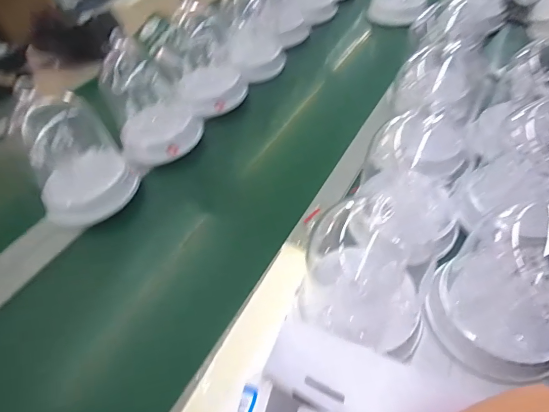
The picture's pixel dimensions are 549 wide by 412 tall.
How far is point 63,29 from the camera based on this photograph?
2.807 ft

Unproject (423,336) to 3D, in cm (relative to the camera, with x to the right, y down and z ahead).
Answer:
(17.8, 15.5, 44.1)

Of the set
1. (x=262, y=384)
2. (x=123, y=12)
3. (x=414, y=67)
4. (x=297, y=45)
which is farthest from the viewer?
(x=123, y=12)

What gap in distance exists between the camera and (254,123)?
0.864m

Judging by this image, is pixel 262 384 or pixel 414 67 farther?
pixel 414 67

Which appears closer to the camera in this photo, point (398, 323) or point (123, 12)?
point (398, 323)

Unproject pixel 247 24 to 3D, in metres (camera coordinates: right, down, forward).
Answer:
(-0.055, -0.375, 0.763)

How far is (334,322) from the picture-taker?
0.401 meters

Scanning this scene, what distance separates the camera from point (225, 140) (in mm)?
805

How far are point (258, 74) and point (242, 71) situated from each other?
0.048m

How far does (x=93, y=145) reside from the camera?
0.609m

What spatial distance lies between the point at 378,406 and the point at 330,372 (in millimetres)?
51

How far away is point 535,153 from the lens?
438 millimetres

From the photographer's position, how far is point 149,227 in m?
0.703

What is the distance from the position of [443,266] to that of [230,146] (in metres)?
0.528

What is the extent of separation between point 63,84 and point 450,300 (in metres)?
0.872

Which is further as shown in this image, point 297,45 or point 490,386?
point 297,45

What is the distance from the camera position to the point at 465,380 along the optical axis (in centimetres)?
40.8

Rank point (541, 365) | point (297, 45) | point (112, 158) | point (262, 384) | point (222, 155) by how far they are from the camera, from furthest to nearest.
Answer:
point (297, 45) → point (222, 155) → point (112, 158) → point (541, 365) → point (262, 384)

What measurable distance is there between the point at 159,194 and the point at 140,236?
8.5cm

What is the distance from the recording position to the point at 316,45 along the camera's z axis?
3.399ft

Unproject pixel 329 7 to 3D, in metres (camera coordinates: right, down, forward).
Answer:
(0.152, -0.543, 1.016)

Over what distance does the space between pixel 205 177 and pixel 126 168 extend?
0.565ft
